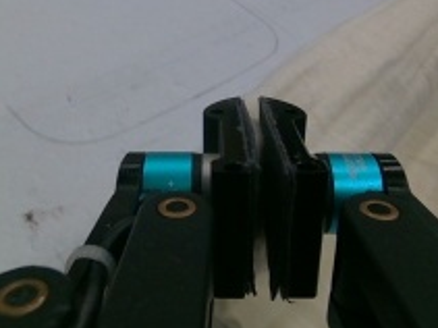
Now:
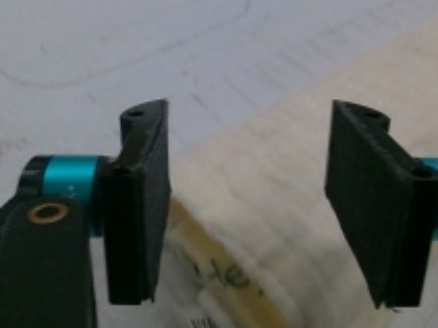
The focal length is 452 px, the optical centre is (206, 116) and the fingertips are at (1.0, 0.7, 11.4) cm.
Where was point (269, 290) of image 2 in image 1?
out of view
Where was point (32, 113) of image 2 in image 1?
[66, 175]
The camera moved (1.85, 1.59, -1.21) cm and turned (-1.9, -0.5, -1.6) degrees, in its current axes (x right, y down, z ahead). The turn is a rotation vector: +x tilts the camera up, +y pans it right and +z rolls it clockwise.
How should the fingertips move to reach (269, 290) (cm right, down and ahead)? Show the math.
In image 1: out of view, so can't triangulate
Depth ≈ 10.7 cm
Right of the camera = (x - centre x) × depth / focal length = (269 - 206) × 10.7 / 452 = 1.5 cm
Down from the camera = (y - centre y) × depth / focal length = (290 - 116) × 10.7 / 452 = 4.1 cm
From the fingertips = (right, down, depth) - fingertips = (1.5, 4.1, 10.7) - (1.0, 0.7, 11.4) = (0.5, 3.4, -0.7) cm
Between the fingers? no
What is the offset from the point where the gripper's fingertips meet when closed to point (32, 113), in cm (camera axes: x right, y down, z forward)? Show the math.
In image 1: (66, 175)
Lens distortion: small
With the camera's turn undone = (66, 175) rotated by (1.9, 0.5, 1.6) degrees = (69, 156)
Shift in y = 156 - 113 = 43 px
Pixels from centre = 156 - 116 = 40 px
Depth = (focal length × move down - pixels from centre × move ahead) / shift = (452 × 1.59 - 40 × (-1.21)) / 43 = (718.68 - (-48.4)) / 43 = 767.08 / 43 = 17.8 cm
Right of the camera = (x - centre x) × depth / focal length = (32 - 206) × 17.8 / 452 = -6.9 cm
Down from the camera = (y - centre y) × depth / focal length = (113 - 116) × 17.8 / 452 = -0.1 cm
From the fingertips = (right, down, depth) - fingertips = (-6.9, -0.1, 17.8) - (1.0, 0.7, 11.4) = (-7.9, -0.8, 6.4) cm
Between the fingers? no
